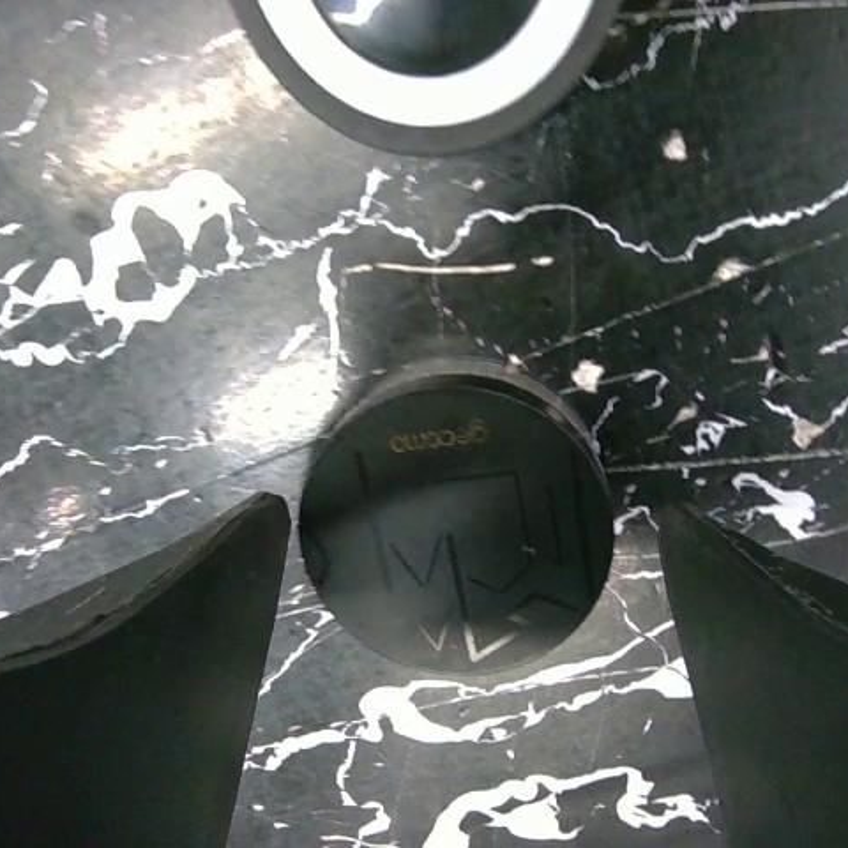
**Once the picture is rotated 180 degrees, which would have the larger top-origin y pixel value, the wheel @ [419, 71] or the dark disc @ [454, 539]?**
the wheel

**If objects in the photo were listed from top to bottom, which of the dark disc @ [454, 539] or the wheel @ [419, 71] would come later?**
the dark disc

